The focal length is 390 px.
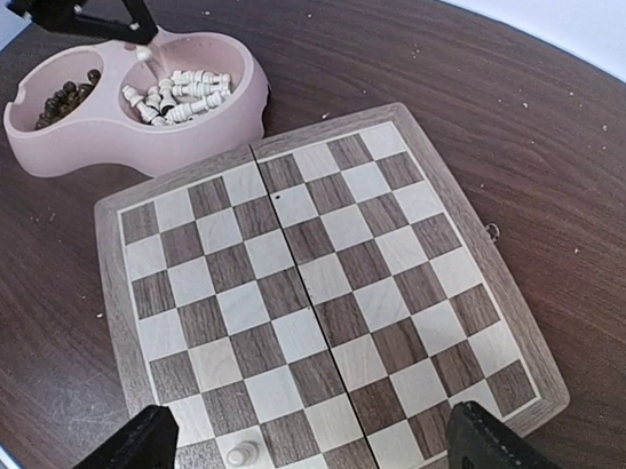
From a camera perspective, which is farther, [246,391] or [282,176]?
[282,176]

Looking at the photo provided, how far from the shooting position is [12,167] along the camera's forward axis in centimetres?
34.4

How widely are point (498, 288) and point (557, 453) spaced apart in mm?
142

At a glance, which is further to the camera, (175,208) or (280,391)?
(175,208)

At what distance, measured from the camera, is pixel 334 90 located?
0.372m

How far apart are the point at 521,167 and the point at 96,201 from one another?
0.400m

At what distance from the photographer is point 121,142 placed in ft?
1.014

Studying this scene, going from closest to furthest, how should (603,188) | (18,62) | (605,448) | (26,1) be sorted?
1. (26,1)
2. (605,448)
3. (603,188)
4. (18,62)

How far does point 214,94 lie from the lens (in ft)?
1.105

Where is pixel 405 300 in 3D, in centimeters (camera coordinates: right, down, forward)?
(6.2, 4.4, 25.5)

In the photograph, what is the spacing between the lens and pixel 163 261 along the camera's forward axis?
0.883 ft

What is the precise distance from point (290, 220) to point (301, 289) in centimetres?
5.3

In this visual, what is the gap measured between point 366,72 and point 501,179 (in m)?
0.178

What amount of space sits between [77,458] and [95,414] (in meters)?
0.041

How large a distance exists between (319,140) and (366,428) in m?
0.220

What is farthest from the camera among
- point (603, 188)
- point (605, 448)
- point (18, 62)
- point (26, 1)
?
point (18, 62)

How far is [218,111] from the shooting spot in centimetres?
29.7

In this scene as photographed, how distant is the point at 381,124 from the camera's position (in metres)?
0.321

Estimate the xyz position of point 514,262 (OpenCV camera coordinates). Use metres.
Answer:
(0.166, 0.024, 0.290)

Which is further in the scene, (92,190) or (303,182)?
(92,190)

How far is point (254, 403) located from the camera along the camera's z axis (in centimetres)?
22.7

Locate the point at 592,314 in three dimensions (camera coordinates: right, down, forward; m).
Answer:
(0.237, 0.069, 0.268)

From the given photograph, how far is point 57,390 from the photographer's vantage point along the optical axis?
247mm
